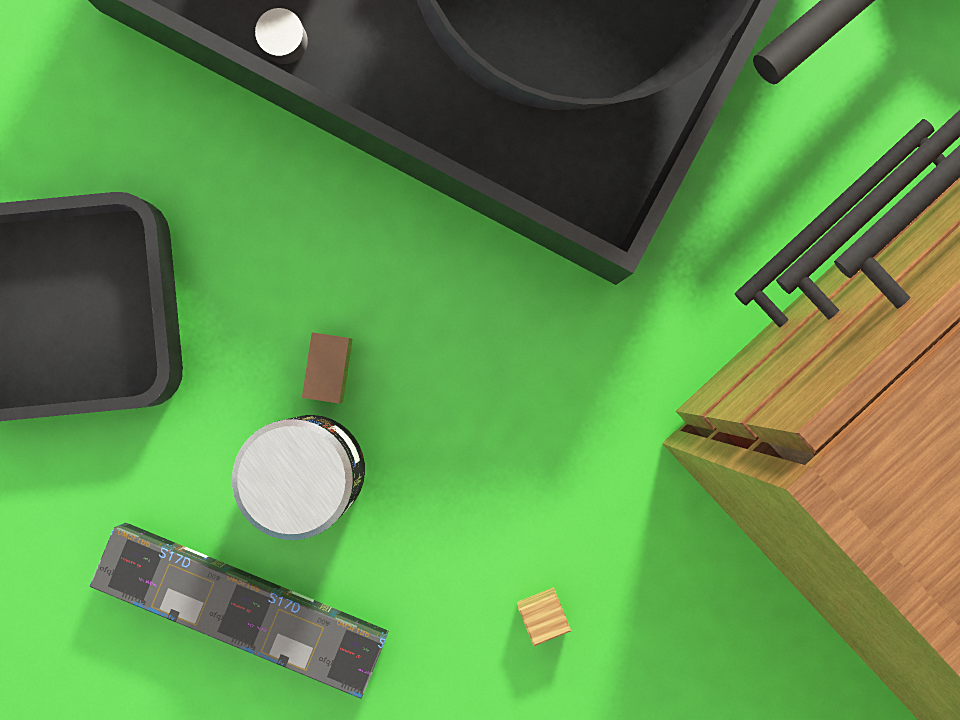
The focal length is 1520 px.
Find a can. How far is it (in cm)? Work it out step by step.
Location: (298, 476)
Edges: (255, 432), (339, 516)
Apparent size = sqrt((339 - 255)^2 + (516 - 432)^2) = 119 px
Physical size ≈ 7.3 cm
Distance from the camera = focal length * physical size / apparent size = 1520 * 7.3 / 119 = 93.2 cm
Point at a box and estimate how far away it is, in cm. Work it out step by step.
Location: (239, 609)
Edges: (103, 552), (374, 664)
Apparent size = sqrt((374 - 103)^2 + (664 - 552)^2) = 293 px
Physical size ≈ 19.3 cm
Distance from the camera = focal length * physical size / apparent size = 1520 * 19.3 / 293 = 100.1 cm
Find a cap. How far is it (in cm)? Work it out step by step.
Location: (281, 36)
Edges: (269, 11), (294, 61)
Apparent size = sqrt((294 - 269)^2 + (61 - 11)^2) = 56 px
Physical size ≈ 3.6 cm
Distance from the camera = focal length * physical size / apparent size = 1520 * 3.6 / 56 = 97.7 cm
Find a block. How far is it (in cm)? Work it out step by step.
Location: (543, 616)
Edges: (535, 595), (552, 638)
Apparent size = sqrt((552 - 535)^2 + (638 - 595)^2) = 46 px
Physical size ≈ 3.0 cm
Distance from the camera = focal length * physical size / apparent size = 1520 * 3.0 / 46 = 99.1 cm
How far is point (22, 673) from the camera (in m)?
1.035
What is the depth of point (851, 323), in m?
0.768
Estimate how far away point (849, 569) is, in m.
0.650
